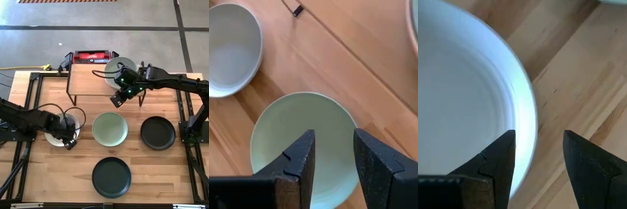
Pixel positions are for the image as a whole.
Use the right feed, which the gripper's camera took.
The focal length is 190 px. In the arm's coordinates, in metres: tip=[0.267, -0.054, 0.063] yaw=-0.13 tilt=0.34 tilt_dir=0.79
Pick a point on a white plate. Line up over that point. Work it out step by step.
White plate: pixel (425, 99)
Going straight down, the gripper lands at: (522, 122)
Error right in the picture: about -0.083 m
Error up in the picture: about 0.021 m
Picture right, in the arm's axes = (cos(yaw), sin(yaw)) = (cos(-0.13), sin(-0.13)) = (0.992, -0.130)
Picture up, in the arm's axes = (-sin(yaw), cos(yaw)) = (0.130, 0.992)
Move = error right * picture right + error up * picture up = -0.083 * (0.992, -0.130) + 0.021 * (0.130, 0.992) = (-0.080, 0.032) m
New position = tip + move = (0.267, -0.054) + (-0.080, 0.032) = (0.187, -0.022) m
Length of the move = sqrt((-0.080)^2 + 0.032^2) = 0.086 m
Lined up before moving (within 0.02 m)? 0.086 >= 0.02, so no
